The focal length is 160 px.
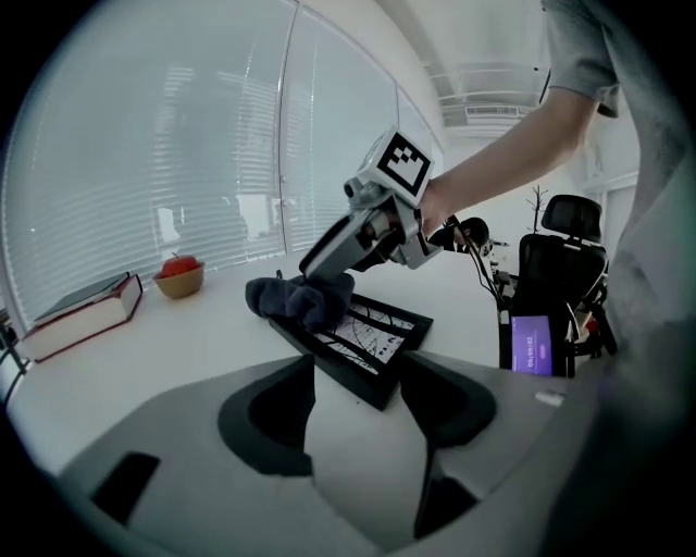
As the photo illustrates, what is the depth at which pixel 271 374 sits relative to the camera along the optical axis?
6.0cm

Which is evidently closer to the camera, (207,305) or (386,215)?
(386,215)

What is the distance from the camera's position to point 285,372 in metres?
0.07

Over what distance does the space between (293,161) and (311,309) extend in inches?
27.58

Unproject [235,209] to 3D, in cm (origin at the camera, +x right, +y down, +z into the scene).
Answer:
(-40.4, -23.3, 47.7)

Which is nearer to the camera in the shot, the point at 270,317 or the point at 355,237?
the point at 355,237

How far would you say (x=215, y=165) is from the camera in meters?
0.38

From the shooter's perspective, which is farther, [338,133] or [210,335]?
[338,133]

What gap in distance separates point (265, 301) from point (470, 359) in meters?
0.24

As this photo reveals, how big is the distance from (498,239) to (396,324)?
4.00 metres

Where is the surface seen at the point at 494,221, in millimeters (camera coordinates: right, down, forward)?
(2948, -1136, 2656)

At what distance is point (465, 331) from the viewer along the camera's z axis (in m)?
0.17

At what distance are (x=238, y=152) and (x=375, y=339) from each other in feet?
2.30

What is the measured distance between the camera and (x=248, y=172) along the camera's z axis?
18.64 inches

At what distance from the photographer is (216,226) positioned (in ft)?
1.46

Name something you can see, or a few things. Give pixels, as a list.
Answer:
- purple screen (539,346)

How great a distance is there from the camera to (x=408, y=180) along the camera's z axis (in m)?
0.14

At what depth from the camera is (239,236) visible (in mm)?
512
